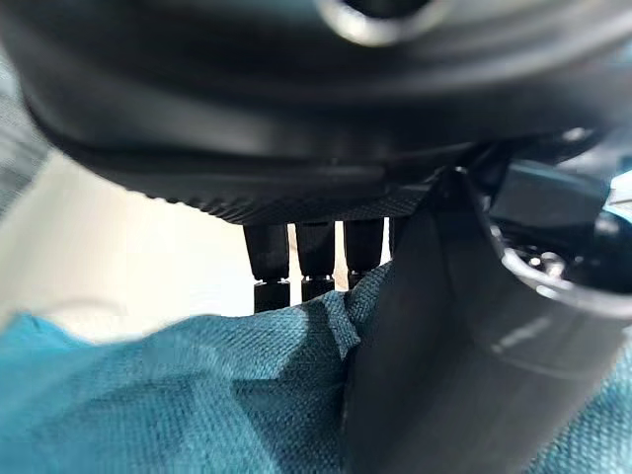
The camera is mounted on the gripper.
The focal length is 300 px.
- Along the viewing direction, how far away is the point at x=373, y=434?
- 6.5 centimeters.
- From this vantage point, how far off is the point at x=511, y=91?
- 4.8 centimeters.
- Depth reading at the point at x=353, y=349?
- 8.1 centimeters.
- Depth estimate for the point at x=20, y=454, please.
- 6.9 centimeters.
